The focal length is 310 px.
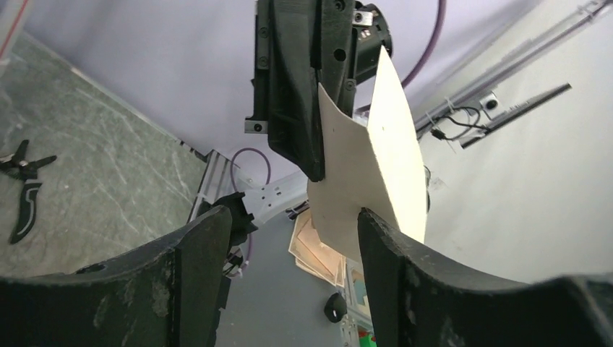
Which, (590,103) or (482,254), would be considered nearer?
(590,103)

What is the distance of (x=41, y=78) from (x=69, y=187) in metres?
0.238

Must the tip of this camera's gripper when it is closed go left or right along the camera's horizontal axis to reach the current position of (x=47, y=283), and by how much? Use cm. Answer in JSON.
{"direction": "left", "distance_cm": 3.3}

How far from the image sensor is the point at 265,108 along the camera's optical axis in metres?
0.229

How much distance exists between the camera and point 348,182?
0.153 metres

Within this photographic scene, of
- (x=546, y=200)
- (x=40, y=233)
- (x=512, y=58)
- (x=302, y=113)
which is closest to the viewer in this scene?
(x=302, y=113)

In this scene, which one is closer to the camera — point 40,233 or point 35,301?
point 35,301

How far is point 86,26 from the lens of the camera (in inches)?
25.20

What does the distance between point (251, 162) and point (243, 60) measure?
0.958ft

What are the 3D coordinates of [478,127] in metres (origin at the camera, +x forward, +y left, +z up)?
(0.647, -0.360, 0.100)

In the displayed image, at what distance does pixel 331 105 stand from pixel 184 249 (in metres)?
0.098

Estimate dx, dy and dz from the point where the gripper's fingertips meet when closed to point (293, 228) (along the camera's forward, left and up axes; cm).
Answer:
(80.0, 3.0, -14.4)

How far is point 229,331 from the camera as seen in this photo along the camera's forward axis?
1.911ft

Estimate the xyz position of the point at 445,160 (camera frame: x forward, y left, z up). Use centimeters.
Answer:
(115.3, -51.9, 5.4)

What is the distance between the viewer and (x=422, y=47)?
0.742 metres

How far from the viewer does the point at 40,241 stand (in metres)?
0.436

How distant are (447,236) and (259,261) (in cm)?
109.7

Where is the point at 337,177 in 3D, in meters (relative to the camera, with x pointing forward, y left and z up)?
(0.158, -0.016, -0.001)

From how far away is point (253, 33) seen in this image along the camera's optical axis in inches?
26.32

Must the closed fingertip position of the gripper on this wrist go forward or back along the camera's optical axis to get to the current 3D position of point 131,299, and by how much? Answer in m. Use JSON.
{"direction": "back", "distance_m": 0.084}

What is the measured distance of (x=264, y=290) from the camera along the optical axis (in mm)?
711

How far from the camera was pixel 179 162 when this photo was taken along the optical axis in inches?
28.94

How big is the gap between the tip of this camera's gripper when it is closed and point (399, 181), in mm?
53

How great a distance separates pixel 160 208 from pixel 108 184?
104 millimetres

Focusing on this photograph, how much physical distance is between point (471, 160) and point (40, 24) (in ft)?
4.291

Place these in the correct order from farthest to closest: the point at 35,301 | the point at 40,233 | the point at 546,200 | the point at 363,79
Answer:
the point at 546,200 > the point at 40,233 > the point at 363,79 > the point at 35,301

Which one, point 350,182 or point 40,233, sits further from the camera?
point 40,233
